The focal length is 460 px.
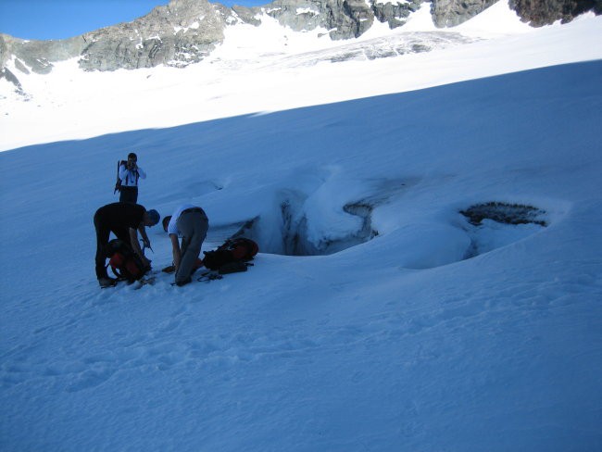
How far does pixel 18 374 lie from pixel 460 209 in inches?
194

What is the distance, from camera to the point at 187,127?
16531 millimetres

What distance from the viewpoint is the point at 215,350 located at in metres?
3.32

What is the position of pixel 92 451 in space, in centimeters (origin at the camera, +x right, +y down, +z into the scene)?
(-110, 119, 245)

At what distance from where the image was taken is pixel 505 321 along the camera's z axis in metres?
3.04

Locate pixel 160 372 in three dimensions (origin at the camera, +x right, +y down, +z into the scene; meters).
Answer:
(-0.94, 0.99, 3.12)

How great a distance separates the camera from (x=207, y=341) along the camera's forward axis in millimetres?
3457

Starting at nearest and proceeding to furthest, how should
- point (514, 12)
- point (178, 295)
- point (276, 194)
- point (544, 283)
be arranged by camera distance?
point (544, 283) < point (178, 295) < point (276, 194) < point (514, 12)

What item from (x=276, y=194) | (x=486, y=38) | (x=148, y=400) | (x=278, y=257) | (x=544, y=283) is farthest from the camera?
(x=486, y=38)

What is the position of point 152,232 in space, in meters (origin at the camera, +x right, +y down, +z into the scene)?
(-2.30, 0.09, 7.18)

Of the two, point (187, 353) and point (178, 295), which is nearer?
point (187, 353)

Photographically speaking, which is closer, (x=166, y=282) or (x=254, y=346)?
(x=254, y=346)

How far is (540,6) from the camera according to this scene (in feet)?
166

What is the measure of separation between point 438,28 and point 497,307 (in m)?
74.6

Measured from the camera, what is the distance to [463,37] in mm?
43594

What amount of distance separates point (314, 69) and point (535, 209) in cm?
2809

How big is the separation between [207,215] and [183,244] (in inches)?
108

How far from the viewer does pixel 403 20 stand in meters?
76.4

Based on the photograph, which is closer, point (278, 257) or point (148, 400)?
point (148, 400)

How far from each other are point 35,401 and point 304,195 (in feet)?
18.6

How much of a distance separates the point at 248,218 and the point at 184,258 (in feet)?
8.96

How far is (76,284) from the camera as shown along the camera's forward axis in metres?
5.12

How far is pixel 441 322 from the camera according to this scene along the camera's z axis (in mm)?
3195
